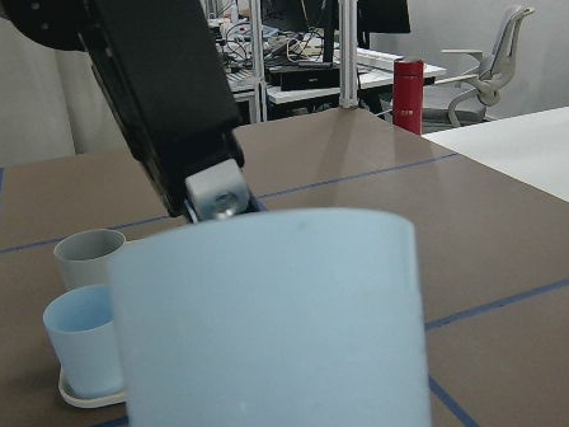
est. distance the surface at [55, 195] to the surface at [51, 174]	4.5in
real distance the surface at [78, 139] to the surface at [210, 36]	67.0in
depth to the surface at [55, 195]	39.9in
closer to camera (the surface at [339, 398] vs the surface at [210, 36])	the surface at [339, 398]
depth to the surface at [362, 127]	49.6in
farther item, the surface at [51, 174] vs the surface at [78, 139]	the surface at [78, 139]
